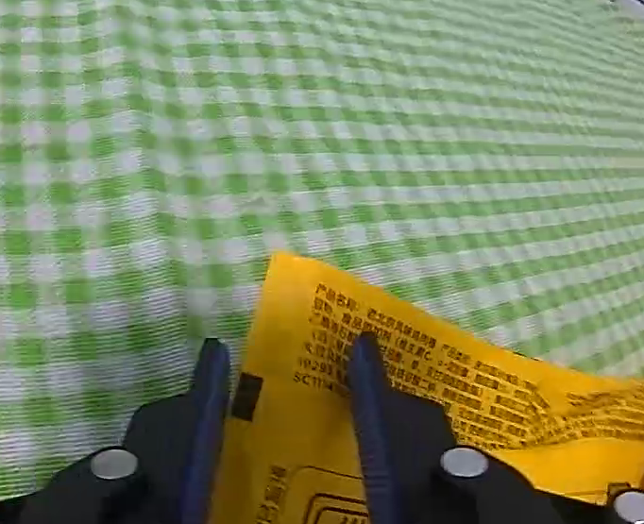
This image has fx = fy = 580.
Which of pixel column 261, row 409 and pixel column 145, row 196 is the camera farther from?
Pixel column 145, row 196, by depth.
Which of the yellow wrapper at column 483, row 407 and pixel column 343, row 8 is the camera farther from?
Pixel column 343, row 8, by depth.
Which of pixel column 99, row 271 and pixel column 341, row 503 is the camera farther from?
Pixel column 99, row 271, by depth.
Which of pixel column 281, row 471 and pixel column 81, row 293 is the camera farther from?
Pixel column 81, row 293, by depth.
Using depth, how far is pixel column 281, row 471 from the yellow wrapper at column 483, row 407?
Somewhere around 56 millimeters.
